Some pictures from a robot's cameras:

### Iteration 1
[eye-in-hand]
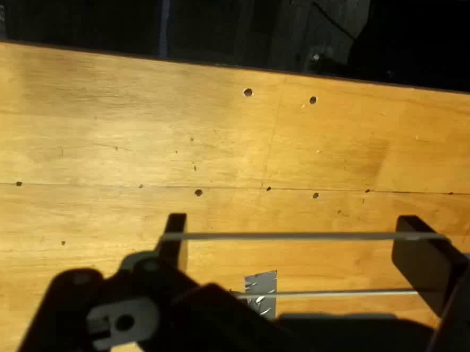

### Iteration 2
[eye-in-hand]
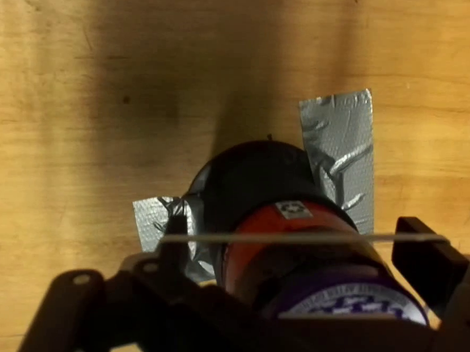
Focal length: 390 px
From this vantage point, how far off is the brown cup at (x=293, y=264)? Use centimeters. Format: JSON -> {"result_cm": 15.9}
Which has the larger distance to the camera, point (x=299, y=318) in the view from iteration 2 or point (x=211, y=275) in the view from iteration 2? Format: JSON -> {"result": "point (x=211, y=275) in the view from iteration 2"}
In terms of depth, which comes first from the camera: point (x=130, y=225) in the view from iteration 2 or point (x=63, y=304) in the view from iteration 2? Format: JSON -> {"result": "point (x=63, y=304) in the view from iteration 2"}
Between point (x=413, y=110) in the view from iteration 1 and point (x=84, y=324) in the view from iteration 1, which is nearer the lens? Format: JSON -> {"result": "point (x=84, y=324) in the view from iteration 1"}
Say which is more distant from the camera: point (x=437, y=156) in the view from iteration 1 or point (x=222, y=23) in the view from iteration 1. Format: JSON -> {"result": "point (x=222, y=23) in the view from iteration 1"}
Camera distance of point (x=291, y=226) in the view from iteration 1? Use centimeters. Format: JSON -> {"result_cm": 54.1}
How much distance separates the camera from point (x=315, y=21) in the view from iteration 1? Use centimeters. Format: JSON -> {"result_cm": 136.6}
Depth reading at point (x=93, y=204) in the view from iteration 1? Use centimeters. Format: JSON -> {"result_cm": 44.4}
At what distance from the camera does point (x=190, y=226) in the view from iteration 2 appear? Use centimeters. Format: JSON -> {"result_cm": 25.9}
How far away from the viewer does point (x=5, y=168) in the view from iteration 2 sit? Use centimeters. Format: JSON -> {"result_cm": 23.0}
